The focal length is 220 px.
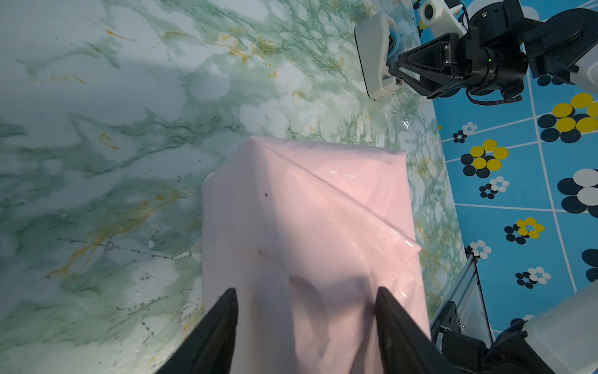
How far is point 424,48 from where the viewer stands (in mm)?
318

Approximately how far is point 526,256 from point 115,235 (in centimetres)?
76.9

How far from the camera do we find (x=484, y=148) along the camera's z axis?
0.551m

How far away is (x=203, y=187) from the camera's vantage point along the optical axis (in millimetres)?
175

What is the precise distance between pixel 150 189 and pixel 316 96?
0.675ft

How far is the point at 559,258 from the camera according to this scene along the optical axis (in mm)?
491

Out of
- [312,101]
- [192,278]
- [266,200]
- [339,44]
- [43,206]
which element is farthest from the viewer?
[339,44]

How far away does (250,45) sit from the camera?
0.222 metres

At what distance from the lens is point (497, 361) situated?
1.053 feet

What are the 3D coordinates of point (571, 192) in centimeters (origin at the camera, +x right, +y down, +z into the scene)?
(57.6, 1.2, 45.9)

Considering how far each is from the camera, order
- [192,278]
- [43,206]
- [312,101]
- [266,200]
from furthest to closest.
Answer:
[312,101] → [192,278] → [43,206] → [266,200]

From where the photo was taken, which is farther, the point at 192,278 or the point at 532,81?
the point at 532,81

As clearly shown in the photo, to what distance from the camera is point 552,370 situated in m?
0.271

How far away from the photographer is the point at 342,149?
99mm

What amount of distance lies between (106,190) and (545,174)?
749 mm

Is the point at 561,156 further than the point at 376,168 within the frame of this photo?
Yes

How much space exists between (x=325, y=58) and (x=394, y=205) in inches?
10.22

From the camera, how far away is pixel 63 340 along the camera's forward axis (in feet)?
0.428

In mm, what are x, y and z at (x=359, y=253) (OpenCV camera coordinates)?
(24, 24, 90)

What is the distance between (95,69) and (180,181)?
0.084 meters

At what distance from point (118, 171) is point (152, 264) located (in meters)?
0.062

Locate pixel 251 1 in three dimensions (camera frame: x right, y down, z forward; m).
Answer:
(-0.050, -0.186, 0.229)

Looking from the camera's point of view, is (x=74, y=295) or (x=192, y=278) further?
(x=192, y=278)
